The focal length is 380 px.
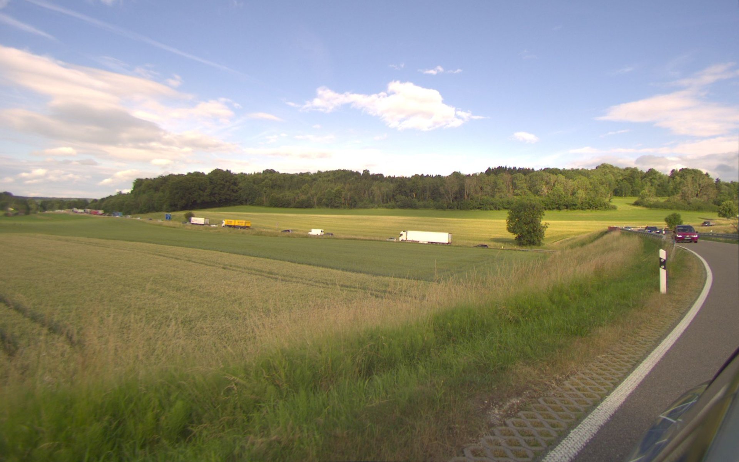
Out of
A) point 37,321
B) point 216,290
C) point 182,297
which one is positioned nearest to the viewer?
point 37,321

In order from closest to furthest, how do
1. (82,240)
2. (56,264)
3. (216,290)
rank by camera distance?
(216,290), (56,264), (82,240)

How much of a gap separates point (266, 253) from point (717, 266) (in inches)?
1995

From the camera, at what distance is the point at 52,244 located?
58527mm

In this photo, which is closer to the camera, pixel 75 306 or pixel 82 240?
pixel 75 306

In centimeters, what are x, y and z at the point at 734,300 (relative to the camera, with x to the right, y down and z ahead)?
(786, 152, 812)

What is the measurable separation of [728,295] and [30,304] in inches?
1165

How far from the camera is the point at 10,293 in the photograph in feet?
75.6

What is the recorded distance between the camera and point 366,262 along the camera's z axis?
50.2 metres

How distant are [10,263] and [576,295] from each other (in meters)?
45.4

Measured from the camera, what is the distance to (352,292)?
30.4 m

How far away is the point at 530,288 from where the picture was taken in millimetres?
8149

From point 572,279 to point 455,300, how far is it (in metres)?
19.6

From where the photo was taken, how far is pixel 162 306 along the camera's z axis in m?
22.4

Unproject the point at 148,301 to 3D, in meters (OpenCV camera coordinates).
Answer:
(-13.44, 4.46, 23.74)

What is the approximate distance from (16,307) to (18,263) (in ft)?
58.7

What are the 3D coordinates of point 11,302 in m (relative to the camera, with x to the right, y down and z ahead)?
(-20.99, 4.31, 22.69)

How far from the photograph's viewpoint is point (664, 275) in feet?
38.3

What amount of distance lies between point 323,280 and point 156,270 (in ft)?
52.1

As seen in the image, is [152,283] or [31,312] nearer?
[31,312]

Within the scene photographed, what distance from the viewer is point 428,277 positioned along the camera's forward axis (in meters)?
40.0

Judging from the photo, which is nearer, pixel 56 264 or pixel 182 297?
pixel 182 297

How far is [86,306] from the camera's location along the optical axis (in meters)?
21.1
